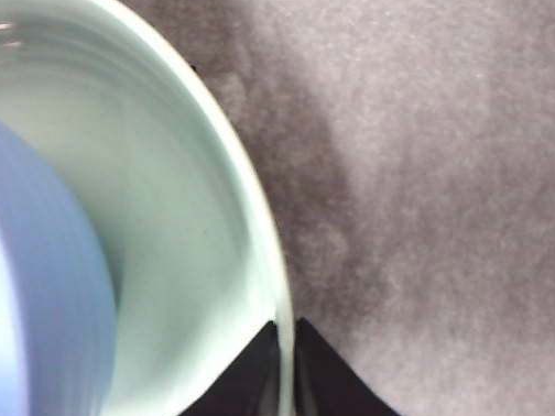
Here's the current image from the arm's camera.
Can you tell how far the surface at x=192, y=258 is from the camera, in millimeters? 140 millimeters
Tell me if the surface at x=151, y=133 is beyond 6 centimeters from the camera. yes
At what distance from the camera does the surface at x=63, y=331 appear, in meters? 0.103 meters
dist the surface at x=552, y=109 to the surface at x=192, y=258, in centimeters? 9.8 centimeters
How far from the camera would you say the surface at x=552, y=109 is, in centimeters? 11.3 centimeters
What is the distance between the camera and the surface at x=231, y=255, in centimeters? 13.4 centimeters
